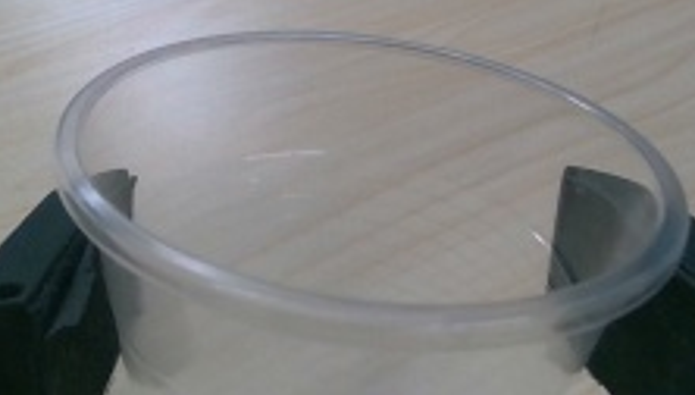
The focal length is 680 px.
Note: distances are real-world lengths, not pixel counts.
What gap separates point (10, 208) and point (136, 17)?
0.361 feet

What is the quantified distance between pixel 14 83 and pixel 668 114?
0.773ft

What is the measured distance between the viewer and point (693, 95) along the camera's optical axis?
268mm

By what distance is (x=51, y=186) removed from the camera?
0.640 feet

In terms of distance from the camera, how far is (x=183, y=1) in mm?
277

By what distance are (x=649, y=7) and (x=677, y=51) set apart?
3.5 cm

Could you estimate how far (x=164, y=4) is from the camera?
274mm

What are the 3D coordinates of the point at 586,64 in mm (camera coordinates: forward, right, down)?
(276, 93, -53)

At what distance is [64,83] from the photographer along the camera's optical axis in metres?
0.23

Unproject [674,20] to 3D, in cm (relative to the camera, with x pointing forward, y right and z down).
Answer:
(31.0, 14.3, -7.8)

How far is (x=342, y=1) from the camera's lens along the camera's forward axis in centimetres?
29.1

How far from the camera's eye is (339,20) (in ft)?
0.92

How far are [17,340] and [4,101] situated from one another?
0.18m

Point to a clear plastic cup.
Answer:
(367, 315)

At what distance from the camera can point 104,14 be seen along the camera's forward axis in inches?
10.41
